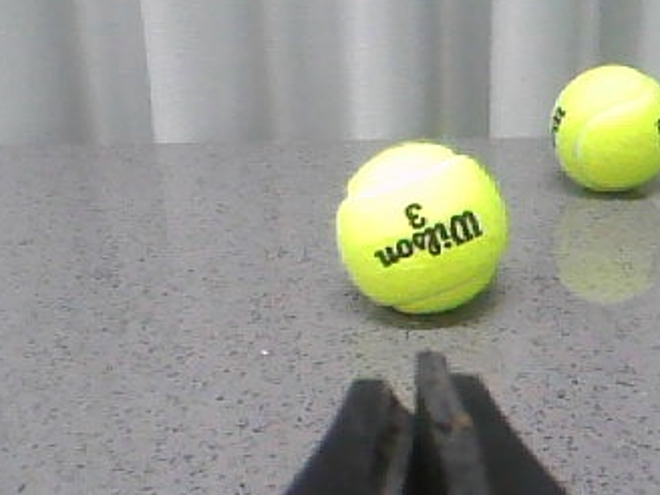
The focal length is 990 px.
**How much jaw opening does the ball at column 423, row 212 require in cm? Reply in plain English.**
The breadth of the ball at column 423, row 212 is about 6.2 cm.

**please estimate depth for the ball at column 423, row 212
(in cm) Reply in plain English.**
The z-distance from the camera to the ball at column 423, row 212 is 35.9 cm.

